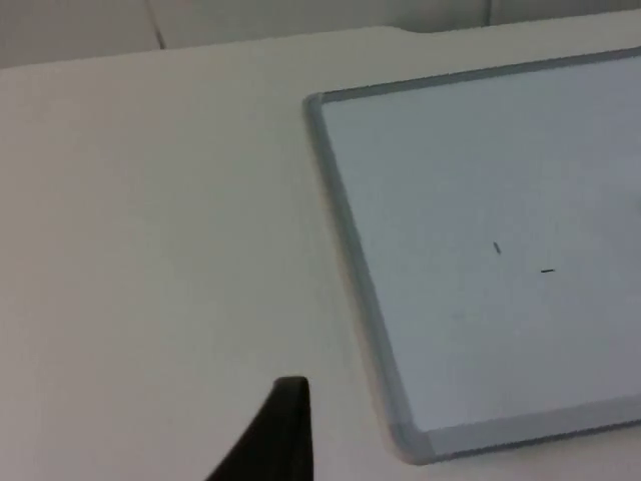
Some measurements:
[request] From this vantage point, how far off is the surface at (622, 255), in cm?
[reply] 48.6 centimetres
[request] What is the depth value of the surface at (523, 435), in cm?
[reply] 39.3 centimetres
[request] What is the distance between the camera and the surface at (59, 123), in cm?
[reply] 62.9 centimetres
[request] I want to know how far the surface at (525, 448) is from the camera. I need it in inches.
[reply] 15.3 inches
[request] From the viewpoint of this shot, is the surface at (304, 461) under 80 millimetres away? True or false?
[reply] false
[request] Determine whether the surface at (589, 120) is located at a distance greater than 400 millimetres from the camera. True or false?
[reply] true
